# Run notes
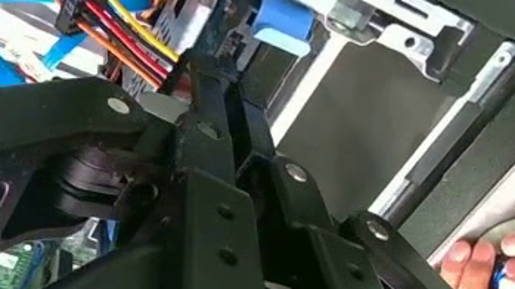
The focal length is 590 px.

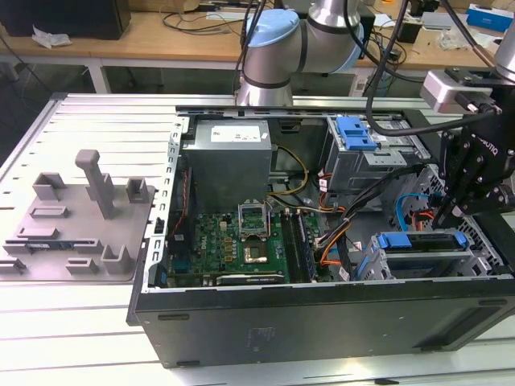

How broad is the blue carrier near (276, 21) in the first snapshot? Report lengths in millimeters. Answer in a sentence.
It's about 17 millimetres across.
